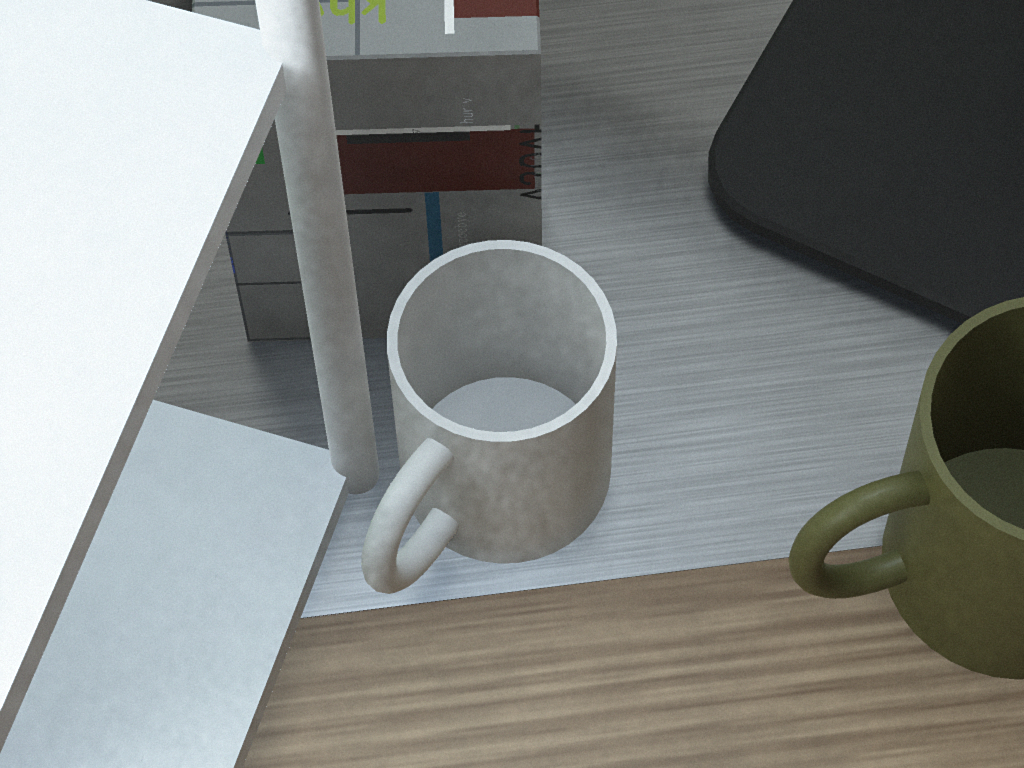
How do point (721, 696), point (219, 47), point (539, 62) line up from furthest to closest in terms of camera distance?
point (721, 696) > point (539, 62) > point (219, 47)

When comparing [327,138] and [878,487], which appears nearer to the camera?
[327,138]

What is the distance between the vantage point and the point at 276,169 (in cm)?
75.8

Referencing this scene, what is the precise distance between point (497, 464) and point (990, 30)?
25.6 centimetres

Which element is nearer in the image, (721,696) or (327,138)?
(327,138)

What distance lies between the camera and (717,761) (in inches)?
30.74

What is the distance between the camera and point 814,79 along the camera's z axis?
0.880m

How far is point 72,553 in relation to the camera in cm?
56.3

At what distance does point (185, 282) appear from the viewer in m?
0.591

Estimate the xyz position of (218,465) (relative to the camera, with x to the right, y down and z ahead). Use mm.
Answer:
(-90, 25, 815)

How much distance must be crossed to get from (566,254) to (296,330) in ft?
0.300

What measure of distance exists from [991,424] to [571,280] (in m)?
0.141

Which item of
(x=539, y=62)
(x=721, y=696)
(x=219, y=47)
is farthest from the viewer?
(x=721, y=696)

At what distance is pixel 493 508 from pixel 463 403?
6.4cm

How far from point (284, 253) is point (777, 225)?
16.3 cm

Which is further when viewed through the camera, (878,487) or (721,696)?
(721,696)

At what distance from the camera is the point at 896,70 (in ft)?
2.891

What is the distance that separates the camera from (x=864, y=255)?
84.8cm

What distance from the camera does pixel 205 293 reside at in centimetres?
85.6

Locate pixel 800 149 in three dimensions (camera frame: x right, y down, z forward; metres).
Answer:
(0.094, -0.076, 0.867)

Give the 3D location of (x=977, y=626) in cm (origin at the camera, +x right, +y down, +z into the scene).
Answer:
(13.4, 7.0, 76.6)

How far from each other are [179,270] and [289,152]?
71 millimetres

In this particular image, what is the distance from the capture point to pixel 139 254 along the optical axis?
0.594 m
